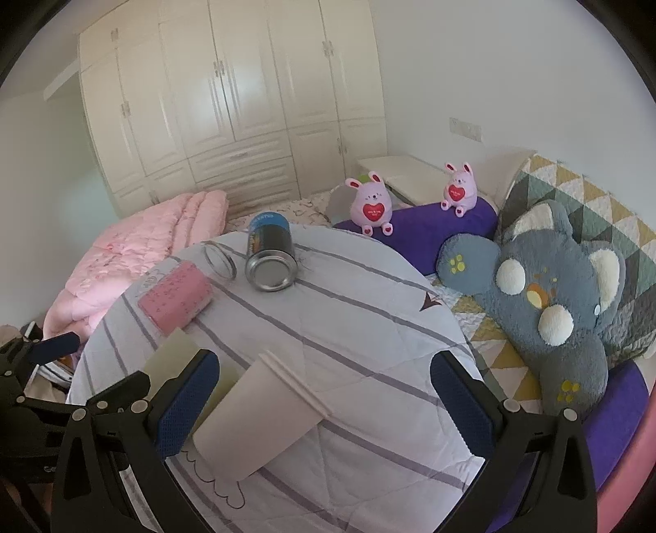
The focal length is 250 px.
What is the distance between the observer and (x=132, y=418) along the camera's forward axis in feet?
0.175

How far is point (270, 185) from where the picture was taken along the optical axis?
74.44 inches

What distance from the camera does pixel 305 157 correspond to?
1.819m

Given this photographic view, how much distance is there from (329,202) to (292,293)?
1.078 m

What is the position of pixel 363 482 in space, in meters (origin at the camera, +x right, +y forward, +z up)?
(0.031, 0.145, -0.151)

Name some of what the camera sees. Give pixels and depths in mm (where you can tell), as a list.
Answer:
- grey plush toy (550,304)
- white paper cup (263,414): 149 mm

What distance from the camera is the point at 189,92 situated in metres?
1.277

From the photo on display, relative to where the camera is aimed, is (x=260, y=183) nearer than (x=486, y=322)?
No

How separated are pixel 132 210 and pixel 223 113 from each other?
3.694 ft

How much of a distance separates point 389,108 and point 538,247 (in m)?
1.683

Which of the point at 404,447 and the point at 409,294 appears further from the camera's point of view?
the point at 409,294

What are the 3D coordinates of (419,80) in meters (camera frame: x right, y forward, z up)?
(0.597, 1.115, 1.245)

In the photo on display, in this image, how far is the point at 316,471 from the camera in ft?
0.515

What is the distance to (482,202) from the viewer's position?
705mm

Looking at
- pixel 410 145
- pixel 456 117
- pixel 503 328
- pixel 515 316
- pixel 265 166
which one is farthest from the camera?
pixel 265 166

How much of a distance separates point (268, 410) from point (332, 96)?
2.047m

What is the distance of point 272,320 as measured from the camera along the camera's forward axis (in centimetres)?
28.9

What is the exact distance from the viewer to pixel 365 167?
4.839 feet
